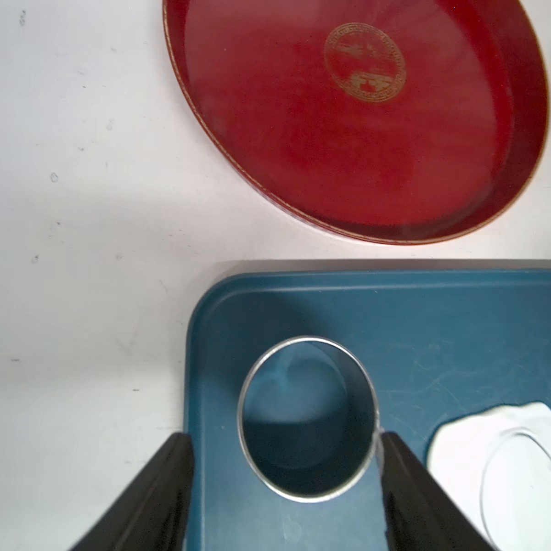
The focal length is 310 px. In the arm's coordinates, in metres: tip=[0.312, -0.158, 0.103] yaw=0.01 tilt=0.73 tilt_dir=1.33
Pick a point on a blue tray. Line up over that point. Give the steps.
Blue tray: pixel (463, 343)
Where the gripper would land: (254, 398)
Offset right in the picture ≈ 0.144 m
Offset up in the picture ≈ 0.030 m
Picture right, in the arm's axes = (cos(yaw), sin(yaw)) = (cos(0.01), sin(0.01)) = (1.000, 0.010)
Picture up, in the arm's axes = (-sin(yaw), cos(yaw)) = (-0.010, 1.000)
Move = offset right * picture right + offset up * picture up = 0.144 * (1.000, 0.010) + 0.030 * (-0.010, 1.000) = (0.144, 0.031) m
Target = tip + move = (0.312, -0.158) + (0.144, 0.031) = (0.456, -0.127) m
Length of the move = sqrt(0.144^2 + 0.031^2) = 0.147 m
Lined up already (within 0.02 m)? 0.147 >= 0.02, so no
